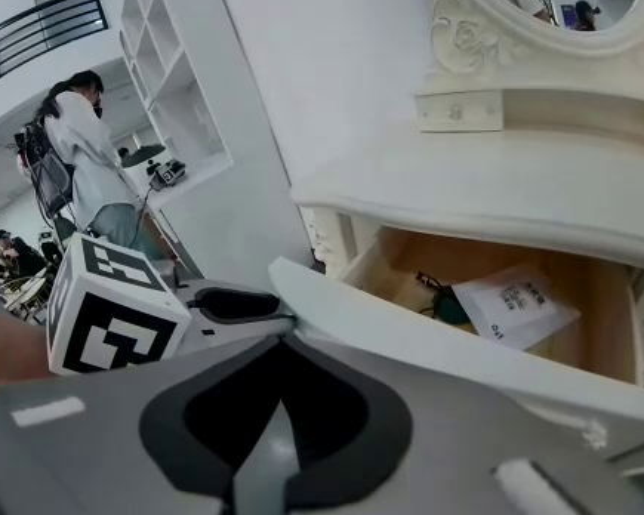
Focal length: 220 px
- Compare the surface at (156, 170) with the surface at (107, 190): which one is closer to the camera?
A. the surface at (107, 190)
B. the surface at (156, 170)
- A
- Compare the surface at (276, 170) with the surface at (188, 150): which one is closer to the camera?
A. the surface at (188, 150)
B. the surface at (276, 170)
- B
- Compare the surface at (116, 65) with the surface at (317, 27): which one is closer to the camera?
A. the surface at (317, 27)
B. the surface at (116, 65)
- A
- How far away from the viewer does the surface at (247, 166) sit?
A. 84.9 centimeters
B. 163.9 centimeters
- A
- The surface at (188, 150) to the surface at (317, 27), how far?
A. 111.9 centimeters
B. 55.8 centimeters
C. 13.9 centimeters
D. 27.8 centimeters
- A
